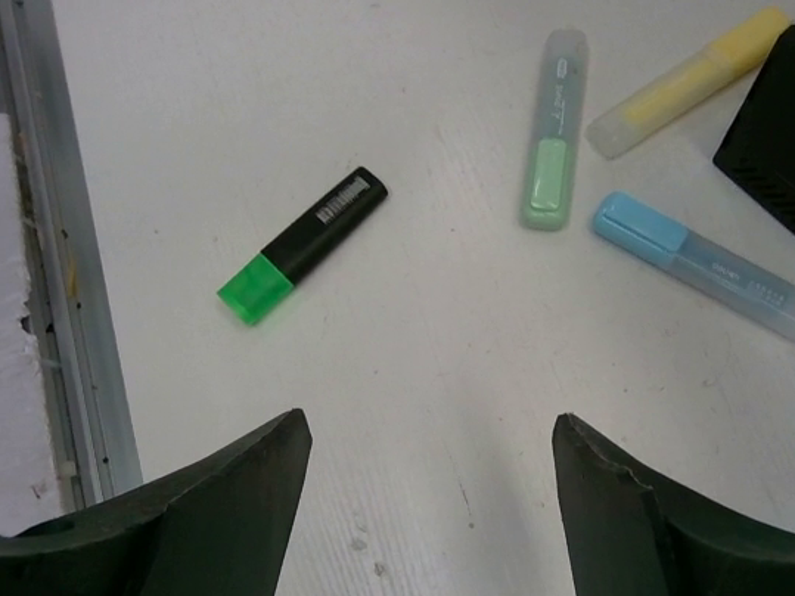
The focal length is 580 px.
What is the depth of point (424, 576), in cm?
27.1
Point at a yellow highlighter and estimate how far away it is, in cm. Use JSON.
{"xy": [744, 47], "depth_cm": 29.9}
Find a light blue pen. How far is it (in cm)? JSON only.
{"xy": [626, 222], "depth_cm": 28.4}
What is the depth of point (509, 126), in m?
0.323
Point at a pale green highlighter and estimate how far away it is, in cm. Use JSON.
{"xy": [547, 195], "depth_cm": 29.3}
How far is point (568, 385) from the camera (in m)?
0.284
